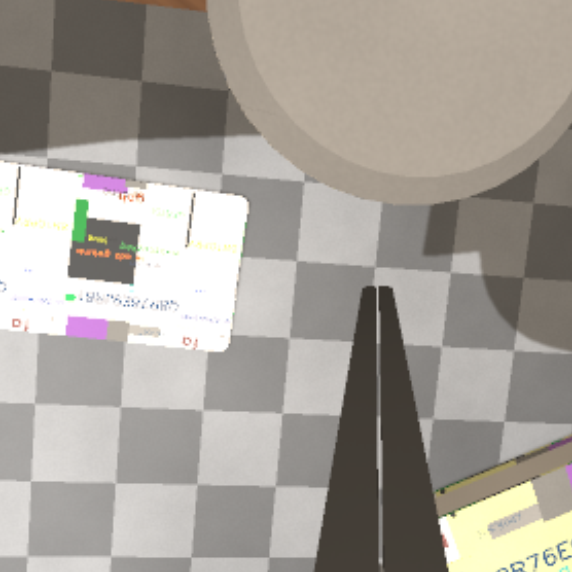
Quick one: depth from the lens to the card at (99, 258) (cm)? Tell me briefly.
The depth is 21.3 cm.

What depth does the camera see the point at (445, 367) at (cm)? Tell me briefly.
It's about 22.5 cm away.

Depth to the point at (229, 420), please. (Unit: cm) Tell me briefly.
I'd estimate 22.8 cm.

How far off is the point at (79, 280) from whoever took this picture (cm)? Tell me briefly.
21.4 cm, roughly.

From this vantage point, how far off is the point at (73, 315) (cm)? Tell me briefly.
It's about 21.7 cm away.

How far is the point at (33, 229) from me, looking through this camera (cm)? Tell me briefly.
The depth is 21.0 cm.

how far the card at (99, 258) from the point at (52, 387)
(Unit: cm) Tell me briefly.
I'd say 4.7 cm.

